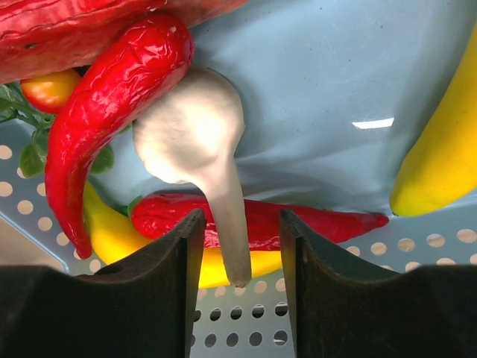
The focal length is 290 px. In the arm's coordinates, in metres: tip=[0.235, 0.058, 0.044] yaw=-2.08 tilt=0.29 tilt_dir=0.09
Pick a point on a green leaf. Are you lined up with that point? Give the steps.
Green leaf: pixel (32, 165)
Spot straight below the gripper: (241, 213)
Error right in the picture: about -0.110 m
Error up in the picture: about 0.020 m
Picture right, in the arm's axes = (cos(yaw), sin(yaw)) = (cos(-2.08), sin(-2.08)) = (-0.487, -0.873)
Picture up, in the arm's axes = (-sin(yaw), cos(yaw)) = (0.873, -0.487)
Move = error right * picture right + error up * picture up = -0.110 * (-0.487, -0.873) + 0.020 * (0.873, -0.487) = (0.071, 0.086) m
New position = tip + move = (0.235, 0.058) + (0.071, 0.086) = (0.306, 0.144) m
Length of the move = sqrt(0.071^2 + 0.086^2) = 0.112 m
Lined up (within 0.02 m)? 0.112 >= 0.02, so no
